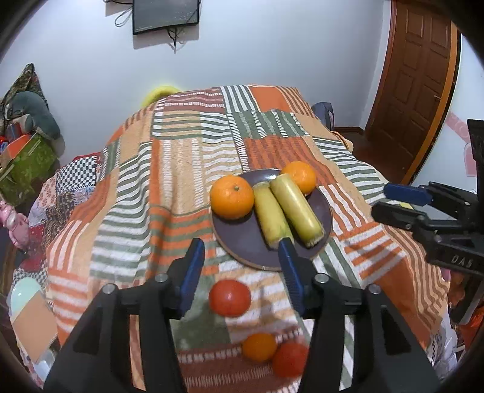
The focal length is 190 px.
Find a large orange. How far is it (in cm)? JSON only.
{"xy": [232, 196], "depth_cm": 25.9}
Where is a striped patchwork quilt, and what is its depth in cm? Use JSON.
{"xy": [169, 169], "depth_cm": 34.5}
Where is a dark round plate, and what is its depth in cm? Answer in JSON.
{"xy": [242, 245], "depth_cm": 25.3}
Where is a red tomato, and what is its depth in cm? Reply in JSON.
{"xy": [230, 298], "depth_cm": 17.6}
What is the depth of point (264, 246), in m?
0.258
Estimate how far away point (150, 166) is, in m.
0.315
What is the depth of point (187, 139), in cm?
40.1
